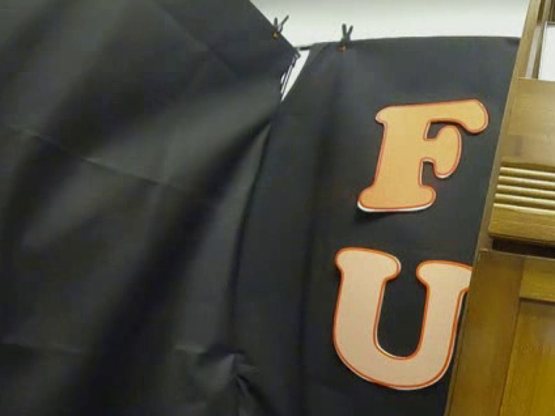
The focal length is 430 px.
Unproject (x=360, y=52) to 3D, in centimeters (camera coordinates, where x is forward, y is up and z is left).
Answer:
(116.8, 52.0, -20.4)

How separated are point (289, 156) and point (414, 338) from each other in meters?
0.603

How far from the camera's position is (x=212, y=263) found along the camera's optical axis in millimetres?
974

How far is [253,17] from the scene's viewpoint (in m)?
1.095

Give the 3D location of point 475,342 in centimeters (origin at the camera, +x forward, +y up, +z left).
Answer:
(23.4, -10.0, -12.2)

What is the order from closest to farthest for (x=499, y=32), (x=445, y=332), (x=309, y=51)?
(x=445, y=332) < (x=499, y=32) < (x=309, y=51)

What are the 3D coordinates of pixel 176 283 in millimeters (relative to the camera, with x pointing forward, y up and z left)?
(914, -174, 239)

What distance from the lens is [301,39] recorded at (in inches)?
53.37

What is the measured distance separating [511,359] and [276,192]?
2.899ft

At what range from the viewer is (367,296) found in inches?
34.22

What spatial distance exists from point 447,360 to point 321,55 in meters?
1.024

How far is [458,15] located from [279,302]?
1583mm

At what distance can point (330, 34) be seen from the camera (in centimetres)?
131.1

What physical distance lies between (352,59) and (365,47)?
0.191 feet

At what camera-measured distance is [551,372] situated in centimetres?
20.1

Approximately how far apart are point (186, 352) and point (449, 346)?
0.581 meters

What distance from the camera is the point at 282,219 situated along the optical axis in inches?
41.36

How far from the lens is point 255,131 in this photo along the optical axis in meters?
1.115

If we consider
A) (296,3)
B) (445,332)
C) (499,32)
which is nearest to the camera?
(445,332)

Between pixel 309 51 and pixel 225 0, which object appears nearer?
pixel 225 0

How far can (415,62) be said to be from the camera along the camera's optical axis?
1026mm

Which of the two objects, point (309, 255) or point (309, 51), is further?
point (309, 51)

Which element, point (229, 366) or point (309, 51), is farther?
point (309, 51)
